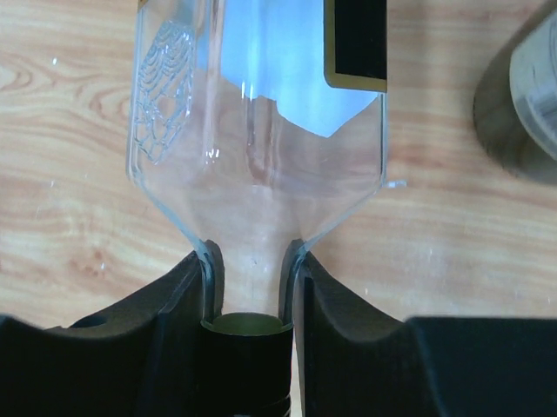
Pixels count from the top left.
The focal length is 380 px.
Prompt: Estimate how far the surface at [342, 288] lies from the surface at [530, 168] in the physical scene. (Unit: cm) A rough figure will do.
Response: ~11 centimeters.

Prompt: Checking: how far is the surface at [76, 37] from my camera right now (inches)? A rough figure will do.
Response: ~9 inches.

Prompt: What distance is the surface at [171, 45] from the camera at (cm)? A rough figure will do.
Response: ~11 centimeters.

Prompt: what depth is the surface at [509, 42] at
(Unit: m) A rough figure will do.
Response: ~0.15 meters.

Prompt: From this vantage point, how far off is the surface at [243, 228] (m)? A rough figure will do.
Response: ~0.11 meters.

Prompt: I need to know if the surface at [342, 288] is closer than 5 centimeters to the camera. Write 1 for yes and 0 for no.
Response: 0

